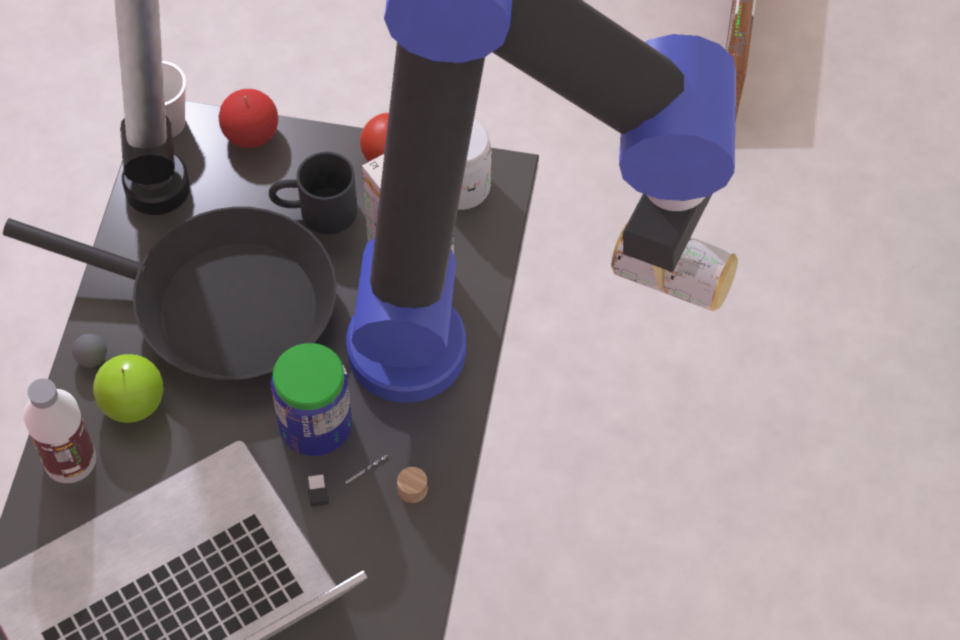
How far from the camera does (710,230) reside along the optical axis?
3335 millimetres

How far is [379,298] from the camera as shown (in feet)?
6.59

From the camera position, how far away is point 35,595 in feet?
6.54

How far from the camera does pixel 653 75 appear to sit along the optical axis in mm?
1651

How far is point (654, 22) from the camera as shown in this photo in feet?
11.75

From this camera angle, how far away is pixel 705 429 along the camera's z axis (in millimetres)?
3128

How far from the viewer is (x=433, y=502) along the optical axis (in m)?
2.07

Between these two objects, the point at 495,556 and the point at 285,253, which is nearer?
the point at 285,253

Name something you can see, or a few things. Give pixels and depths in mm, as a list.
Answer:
- plug [317, 491]: 2060 mm
- mug [322, 192]: 2276 mm

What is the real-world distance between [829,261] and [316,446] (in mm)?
1503

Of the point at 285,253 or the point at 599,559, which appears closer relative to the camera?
the point at 285,253

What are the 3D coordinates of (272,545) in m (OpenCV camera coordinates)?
(-0.230, 0.250, 2.024)

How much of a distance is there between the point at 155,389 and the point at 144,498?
12.4 cm

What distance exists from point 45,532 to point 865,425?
5.205 feet

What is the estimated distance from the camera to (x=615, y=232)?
131.11 inches

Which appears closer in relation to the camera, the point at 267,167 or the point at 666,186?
the point at 666,186

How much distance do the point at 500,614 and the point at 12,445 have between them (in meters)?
0.88

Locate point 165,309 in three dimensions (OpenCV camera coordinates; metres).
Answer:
(-0.377, -0.013, 2.187)
